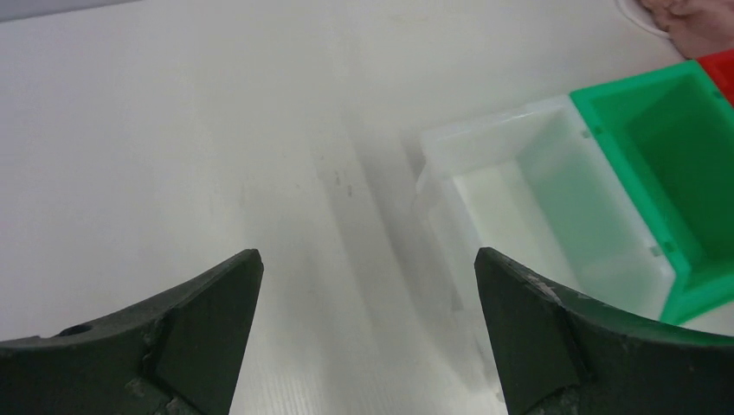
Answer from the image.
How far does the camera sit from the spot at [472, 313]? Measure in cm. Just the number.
28.5

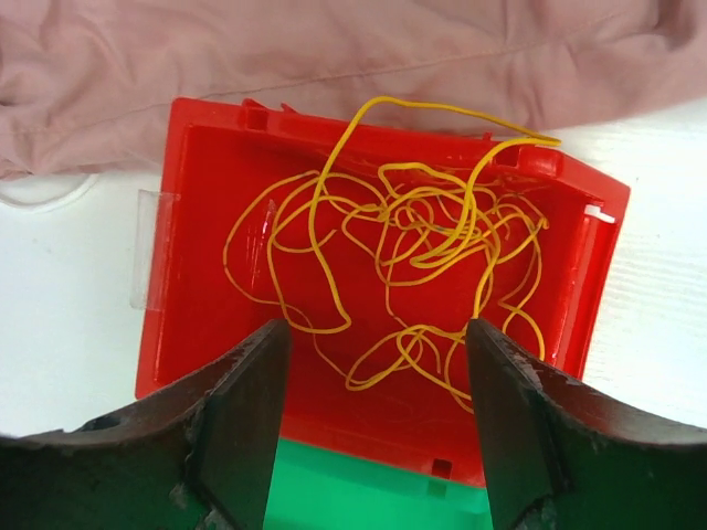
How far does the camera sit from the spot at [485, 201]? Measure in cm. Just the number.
21.8

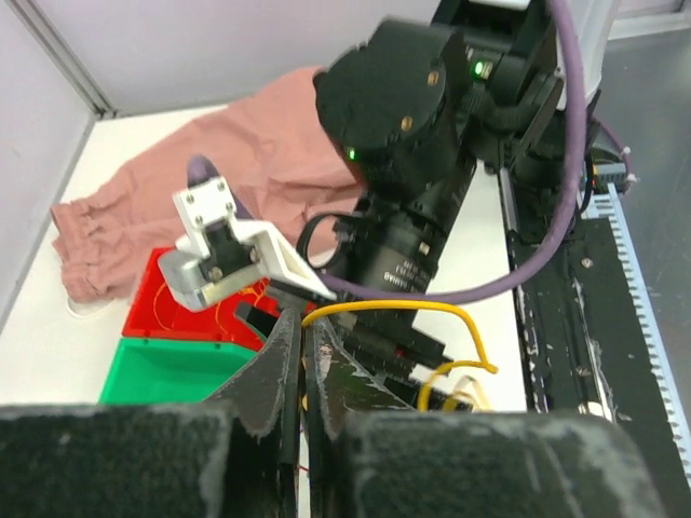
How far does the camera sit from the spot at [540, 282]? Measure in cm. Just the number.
54.4

